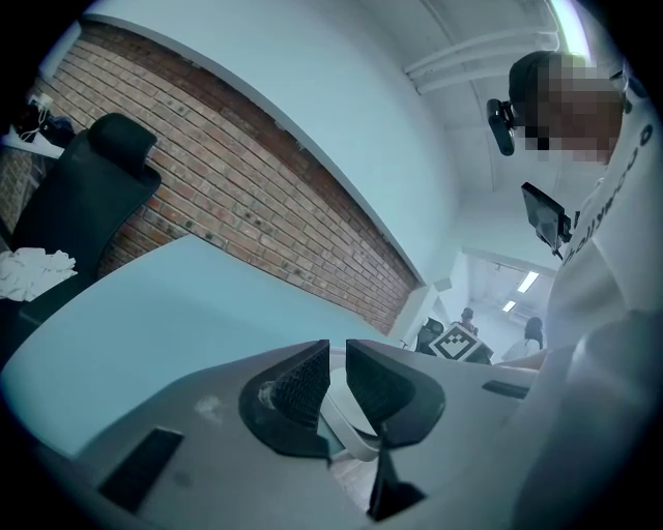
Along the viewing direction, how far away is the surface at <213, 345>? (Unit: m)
Maybe 0.185 m.

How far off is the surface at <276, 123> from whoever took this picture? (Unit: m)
It's 0.618 m away.

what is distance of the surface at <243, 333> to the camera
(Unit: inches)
10.2 in from the camera.

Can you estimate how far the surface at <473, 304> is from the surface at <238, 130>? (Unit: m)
Approximately 6.935 m.

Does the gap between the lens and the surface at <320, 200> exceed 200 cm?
nope

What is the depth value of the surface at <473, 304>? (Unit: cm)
It's roughly 435.5 cm from the lens.

